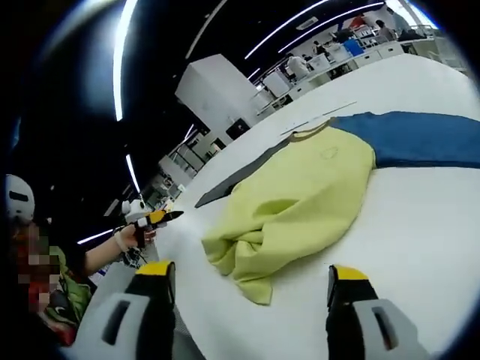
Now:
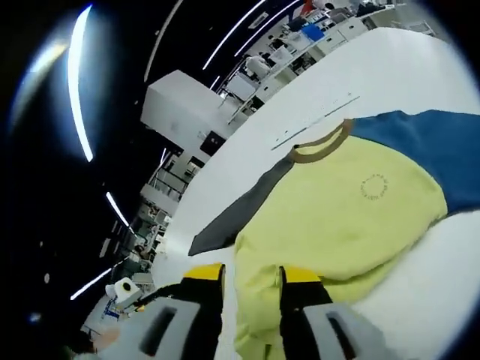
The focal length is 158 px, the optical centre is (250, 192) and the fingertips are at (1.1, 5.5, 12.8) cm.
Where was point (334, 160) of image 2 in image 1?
[313, 140]
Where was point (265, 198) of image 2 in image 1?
[263, 163]
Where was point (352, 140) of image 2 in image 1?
[329, 129]
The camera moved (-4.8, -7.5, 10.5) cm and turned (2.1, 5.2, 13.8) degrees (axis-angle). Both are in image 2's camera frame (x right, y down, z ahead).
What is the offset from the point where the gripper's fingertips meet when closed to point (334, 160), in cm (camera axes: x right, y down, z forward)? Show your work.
In image 1: (313, 140)
Lens distortion: too large to triangulate
Depth: about 20.4 cm
Right of the camera: about 12.4 cm
Down from the camera: about -4.5 cm
From the fingertips = (right, down, depth) - fingertips = (12.4, -4.5, 20.4) - (1.1, 5.5, 12.8) = (11.3, -10.0, 7.6) cm
Would closing now pinch that exact spot? no
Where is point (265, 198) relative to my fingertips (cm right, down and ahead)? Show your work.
In image 1: (263, 163)
Lens distortion: small
Corrected for the turn = (263, 163) rotated by (-2.1, -5.2, -13.8) degrees = (242, 168)
Disparity in y = 168 - 198 = -30 px
Pixels from centre = 168 - 192 = -24 px
Depth = (focal length * move down - pixels from centre * move ahead) / disparity = (158 * (-7.5) - (-24) * 10.5) / (-30) = (-1185 - (-252)) / (-30) = -933 / (-30) = 31.1 cm
Right of the camera: about 3.1 cm
Down from the camera: about 1.3 cm
From the fingertips = (right, down, depth) - fingertips = (3.1, 1.3, 31.1) - (1.1, 5.5, 12.8) = (2.0, -4.2, 18.3) cm
Would closing now pinch that exact spot? no
